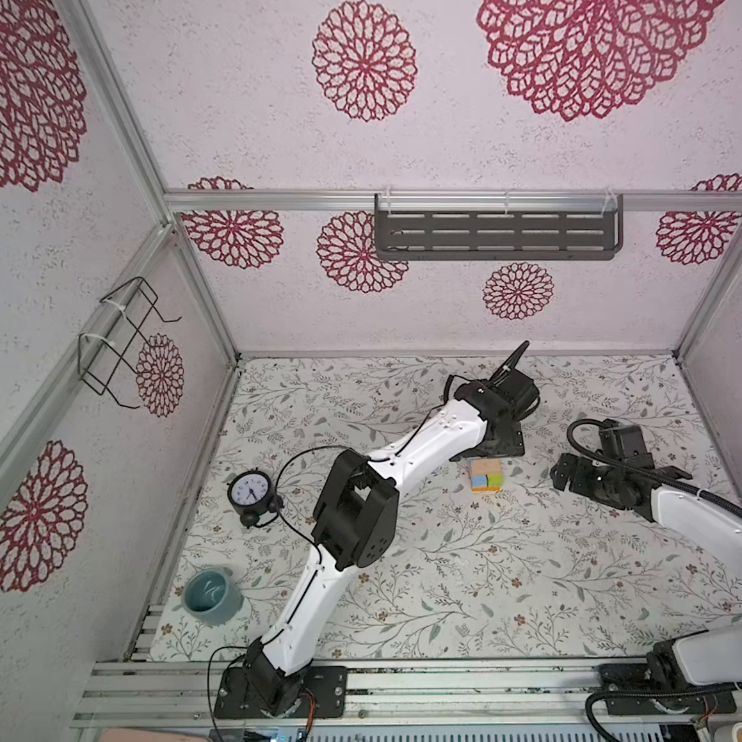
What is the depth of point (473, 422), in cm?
65.1
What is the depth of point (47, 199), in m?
0.686
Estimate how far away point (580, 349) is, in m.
1.284
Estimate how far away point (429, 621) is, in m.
0.828
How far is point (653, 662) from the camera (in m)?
0.686
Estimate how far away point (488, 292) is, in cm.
115.6
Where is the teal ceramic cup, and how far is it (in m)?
(209, 593), 0.842 m
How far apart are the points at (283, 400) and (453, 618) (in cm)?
63.7
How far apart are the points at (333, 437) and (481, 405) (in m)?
0.497
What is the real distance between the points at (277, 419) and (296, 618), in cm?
57.4
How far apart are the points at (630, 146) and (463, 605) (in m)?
0.893
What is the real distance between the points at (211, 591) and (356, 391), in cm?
52.5
